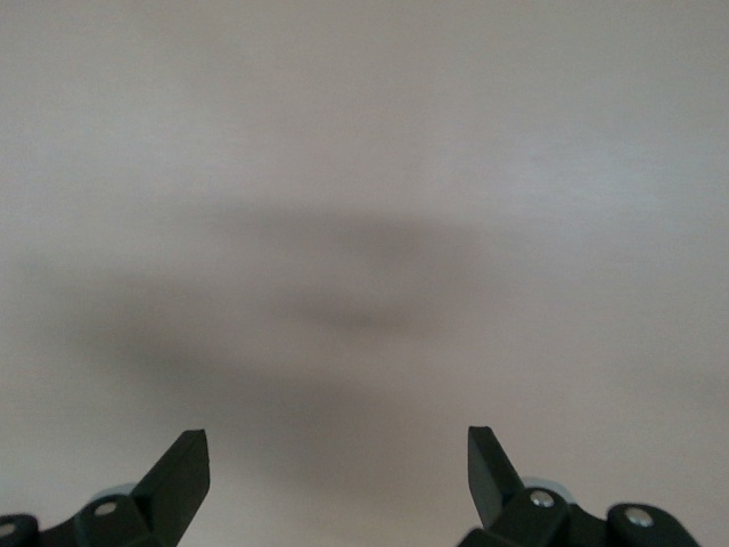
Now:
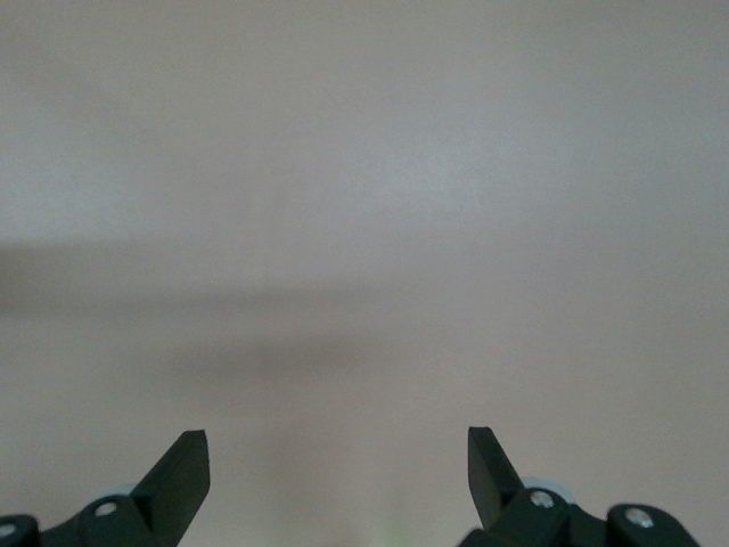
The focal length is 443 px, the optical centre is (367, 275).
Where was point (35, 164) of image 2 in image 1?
[143, 144]
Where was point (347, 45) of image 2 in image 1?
[640, 18]
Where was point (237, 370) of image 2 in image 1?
[346, 474]
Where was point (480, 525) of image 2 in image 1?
on the gripper
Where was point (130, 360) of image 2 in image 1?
[213, 420]
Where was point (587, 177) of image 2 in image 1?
out of view
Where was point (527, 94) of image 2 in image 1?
out of view
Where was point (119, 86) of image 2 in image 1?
[263, 49]
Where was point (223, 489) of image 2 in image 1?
out of view
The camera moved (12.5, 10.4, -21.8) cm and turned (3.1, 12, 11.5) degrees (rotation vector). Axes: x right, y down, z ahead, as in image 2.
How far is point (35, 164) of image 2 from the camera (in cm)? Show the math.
Same point in image 1: (143, 144)
Lens distortion: small
Corrected for the turn = (143, 144) rotated by (-3.1, -12, -11.5) degrees = (-9, 216)
Disparity in y = 216 - 164 = 52 px
Pixels from centre = 216 - 275 = -59 px
Depth = (focal length × move down - pixels from centre × move ahead) / disparity = (443 × 10.4 - (-59) × (-21.8)) / 52 = (4607.2 - 1286.2) / 52 = 3321 / 52 = 63.9 cm
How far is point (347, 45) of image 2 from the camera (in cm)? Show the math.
Same point in image 1: (640, 18)
Lens distortion: small
Corrected for the turn = (640, 18) rotated by (-3.1, -12, -11.5) degrees = (474, 34)
Disparity in x = 474 - 347 = 127 px
Pixels from centre = 474 - 367 = 107 px
Depth = (focal length × move right - pixels from centre × move ahead) / disparity = (443 × 12.5 - 107 × (-21.8)) / 127 = (5537.5 - (-2332.6)) / 127 = 7870.1 / 127 = 62.0 cm
